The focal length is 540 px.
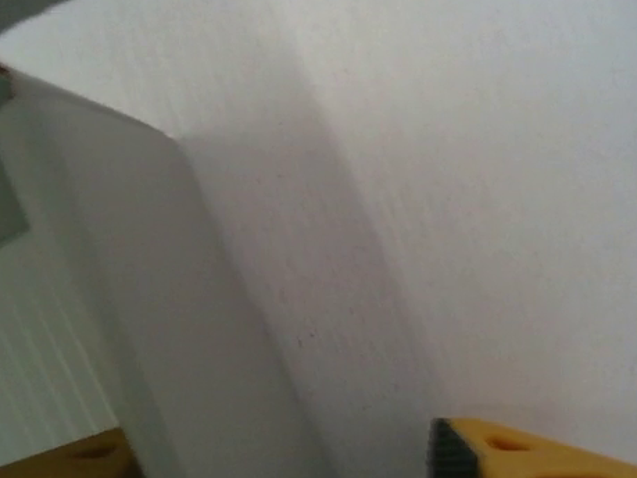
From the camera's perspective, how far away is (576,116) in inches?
3.61

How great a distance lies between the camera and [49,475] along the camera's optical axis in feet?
0.238

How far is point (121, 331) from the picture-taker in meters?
0.057

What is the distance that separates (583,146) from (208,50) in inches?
2.65

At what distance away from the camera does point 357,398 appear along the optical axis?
98 mm

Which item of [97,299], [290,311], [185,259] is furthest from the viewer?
[290,311]

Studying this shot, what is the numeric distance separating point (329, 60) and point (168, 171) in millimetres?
35

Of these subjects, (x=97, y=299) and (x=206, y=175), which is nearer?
(x=97, y=299)

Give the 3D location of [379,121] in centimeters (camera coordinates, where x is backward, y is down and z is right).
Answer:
(-9.5, -2.1, 1.1)

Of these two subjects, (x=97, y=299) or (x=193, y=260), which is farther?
(x=193, y=260)

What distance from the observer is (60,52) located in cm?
10.0

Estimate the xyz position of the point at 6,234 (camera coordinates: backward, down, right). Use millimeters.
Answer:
(-97, -1, -57)

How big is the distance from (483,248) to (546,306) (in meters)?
0.015

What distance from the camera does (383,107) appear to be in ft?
0.313

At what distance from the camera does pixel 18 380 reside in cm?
10.6

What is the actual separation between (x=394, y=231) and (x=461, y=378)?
0.094 feet

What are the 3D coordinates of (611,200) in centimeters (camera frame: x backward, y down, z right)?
(-9.2, -0.6, 4.9)

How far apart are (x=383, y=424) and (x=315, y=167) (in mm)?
48

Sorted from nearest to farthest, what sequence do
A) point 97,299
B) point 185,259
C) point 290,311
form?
point 97,299
point 185,259
point 290,311

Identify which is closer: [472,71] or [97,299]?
[97,299]

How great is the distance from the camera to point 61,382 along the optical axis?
10.4 cm

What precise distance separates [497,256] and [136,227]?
0.197ft

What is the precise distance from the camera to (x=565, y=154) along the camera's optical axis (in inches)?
3.63
